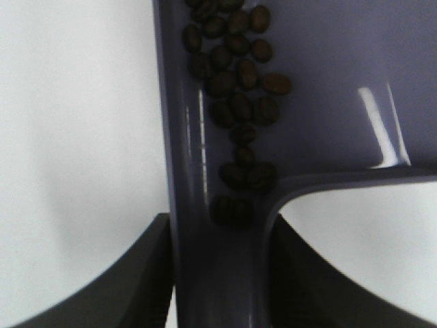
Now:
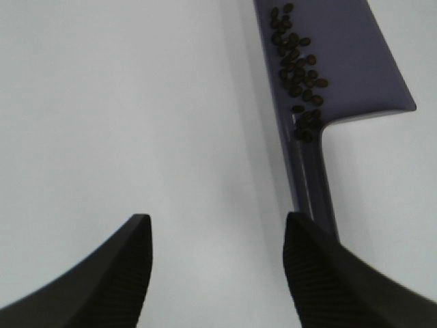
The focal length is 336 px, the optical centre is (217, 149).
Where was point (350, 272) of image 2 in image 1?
on the gripper
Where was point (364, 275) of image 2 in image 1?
on the gripper
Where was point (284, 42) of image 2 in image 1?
out of view
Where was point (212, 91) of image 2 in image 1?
[143, 45]
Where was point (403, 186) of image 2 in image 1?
out of view
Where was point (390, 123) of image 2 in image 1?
out of view
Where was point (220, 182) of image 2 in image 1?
hidden
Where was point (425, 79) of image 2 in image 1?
out of view
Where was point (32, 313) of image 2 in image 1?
on the gripper
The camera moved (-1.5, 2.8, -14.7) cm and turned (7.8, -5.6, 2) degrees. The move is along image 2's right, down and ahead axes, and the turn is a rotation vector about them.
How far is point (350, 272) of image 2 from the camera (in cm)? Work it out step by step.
Same point in image 1: it moves with the camera, so can't triangulate
Depth: about 8.1 cm
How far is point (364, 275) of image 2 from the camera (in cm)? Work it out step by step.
Same point in image 1: it moves with the camera, so can't triangulate
Depth: about 8.0 cm
